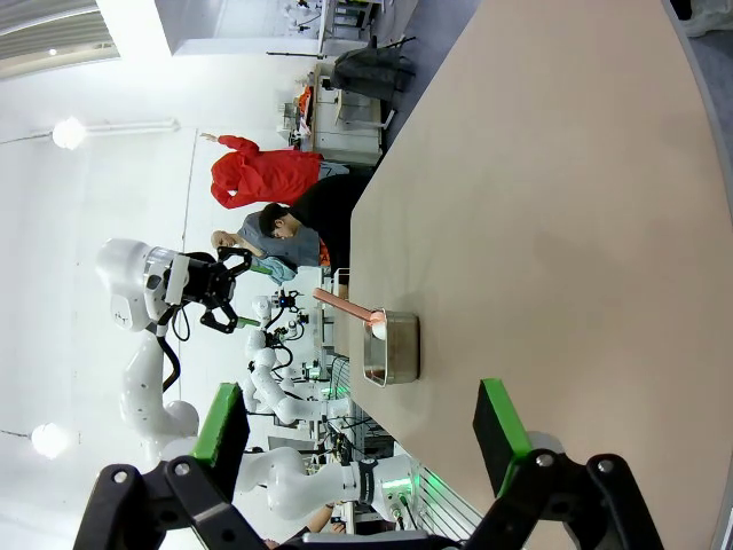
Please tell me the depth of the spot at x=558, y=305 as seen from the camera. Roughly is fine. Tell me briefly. The distance from the camera to the spot at x=558, y=305 is 31 cm.
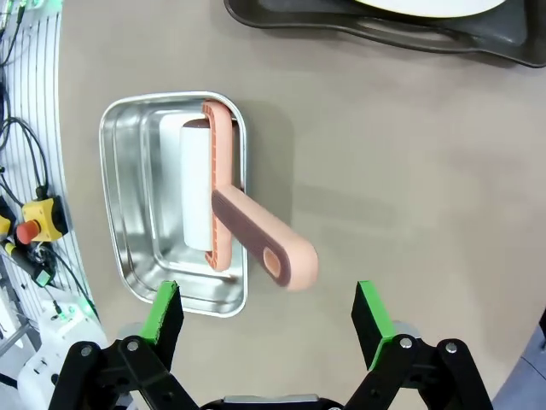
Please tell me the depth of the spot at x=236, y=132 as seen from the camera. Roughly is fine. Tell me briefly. The distance from the camera to the spot at x=236, y=132 is 22 cm.
